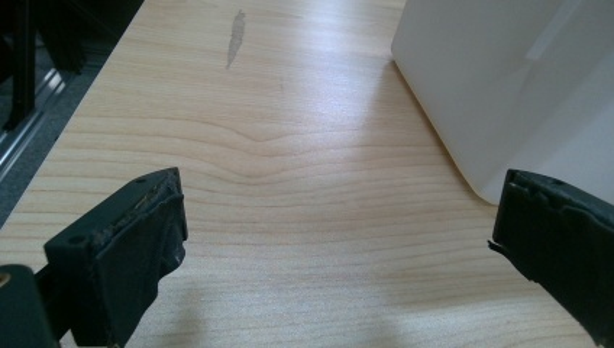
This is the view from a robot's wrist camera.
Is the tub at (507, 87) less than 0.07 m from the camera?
No
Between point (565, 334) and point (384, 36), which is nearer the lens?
Point (565, 334)
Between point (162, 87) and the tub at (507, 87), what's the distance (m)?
Around 0.174 m
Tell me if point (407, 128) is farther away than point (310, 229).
Yes
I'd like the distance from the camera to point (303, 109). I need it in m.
Around 0.187 m
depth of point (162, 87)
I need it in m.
Around 0.177 m
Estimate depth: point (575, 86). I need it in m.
Around 0.110 m
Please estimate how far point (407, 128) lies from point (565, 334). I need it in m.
Around 0.122 m
